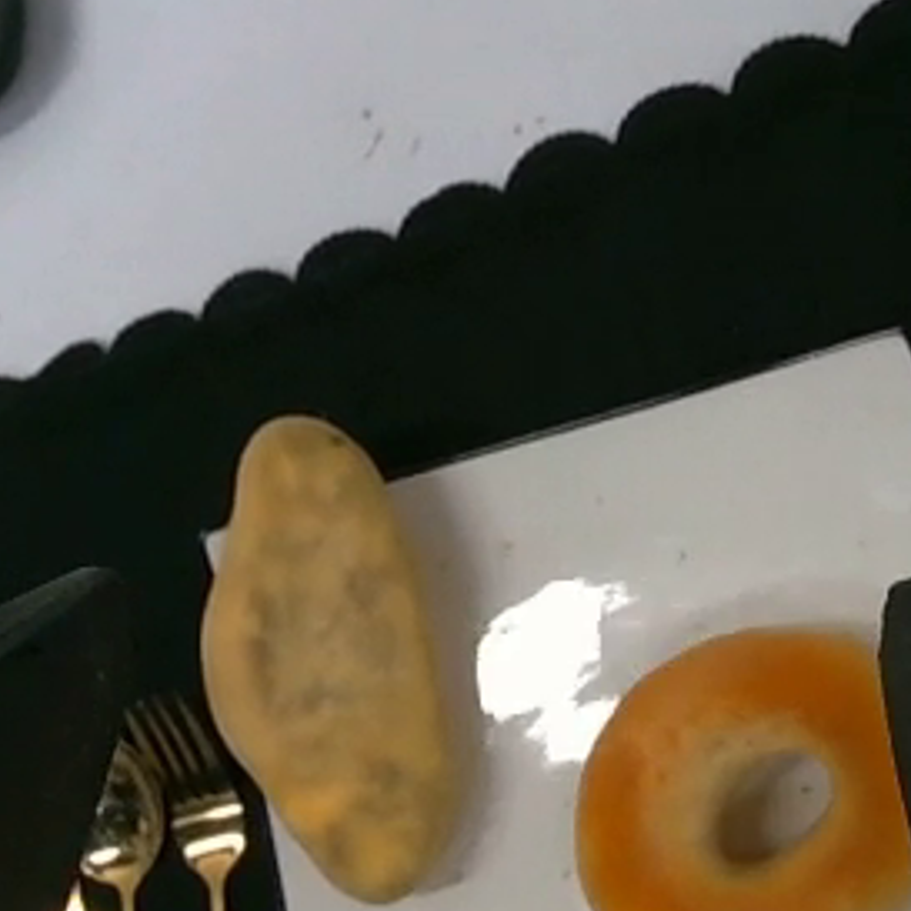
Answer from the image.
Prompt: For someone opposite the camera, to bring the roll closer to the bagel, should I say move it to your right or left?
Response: Left

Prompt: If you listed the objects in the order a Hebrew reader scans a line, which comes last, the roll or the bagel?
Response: The roll

